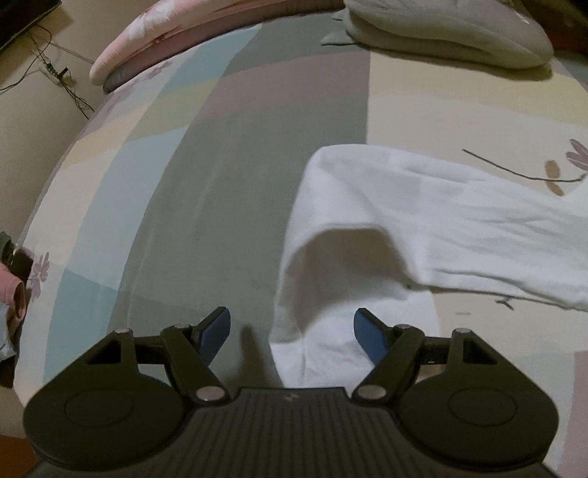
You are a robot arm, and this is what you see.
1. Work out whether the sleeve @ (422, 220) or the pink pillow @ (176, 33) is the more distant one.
The pink pillow
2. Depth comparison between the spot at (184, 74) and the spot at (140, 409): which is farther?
The spot at (184, 74)
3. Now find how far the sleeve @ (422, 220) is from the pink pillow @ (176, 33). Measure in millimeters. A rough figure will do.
About 756 mm
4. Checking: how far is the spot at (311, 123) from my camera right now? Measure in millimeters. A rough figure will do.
About 246 mm
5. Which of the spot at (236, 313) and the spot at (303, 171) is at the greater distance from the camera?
The spot at (303, 171)
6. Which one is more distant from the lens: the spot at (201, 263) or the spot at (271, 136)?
The spot at (271, 136)
